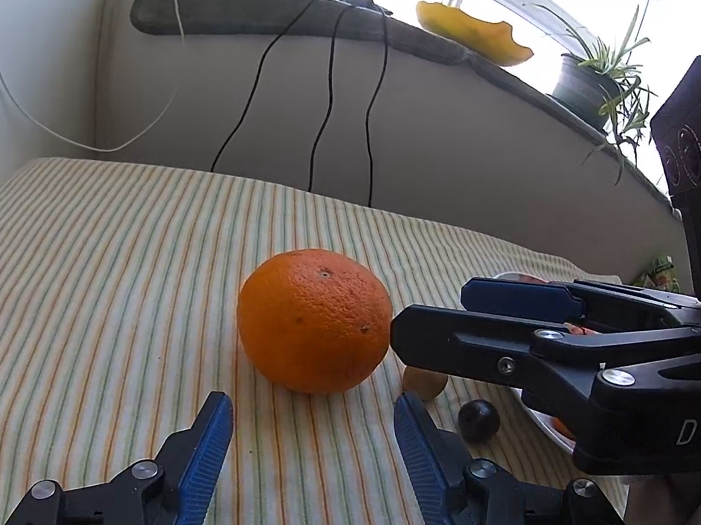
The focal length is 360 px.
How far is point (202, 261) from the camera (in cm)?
22.2
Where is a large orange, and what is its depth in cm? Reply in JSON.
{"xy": [314, 320], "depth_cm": 14.2}
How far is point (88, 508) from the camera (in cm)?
6.2
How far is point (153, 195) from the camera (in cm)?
25.7
